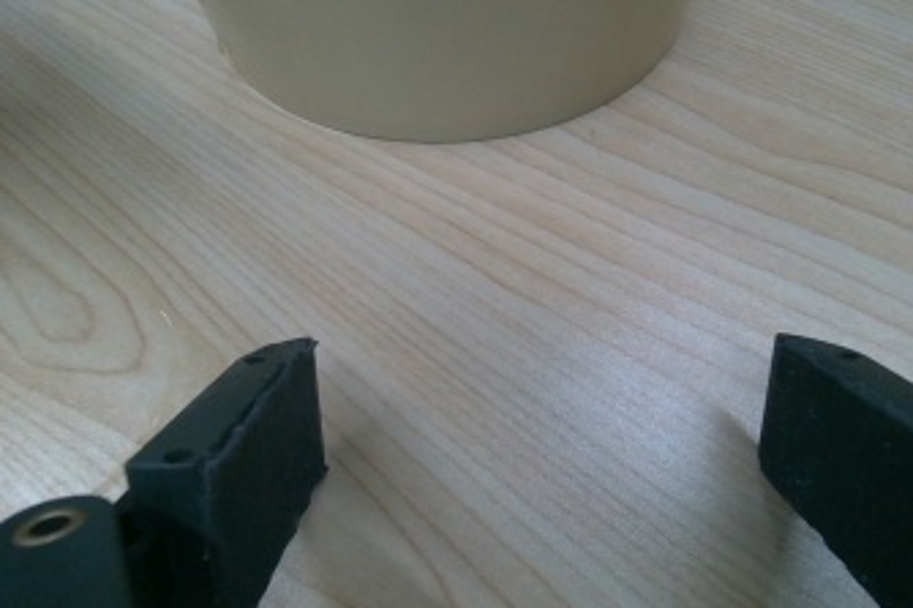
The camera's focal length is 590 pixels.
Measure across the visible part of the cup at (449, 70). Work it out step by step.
True span ≈ 10.0 cm
Endpoints: (241, 70), (647, 70)
Span in the image = 647 - 241 = 406 px
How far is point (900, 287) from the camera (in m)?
0.120
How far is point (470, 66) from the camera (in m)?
0.122
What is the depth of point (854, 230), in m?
0.127
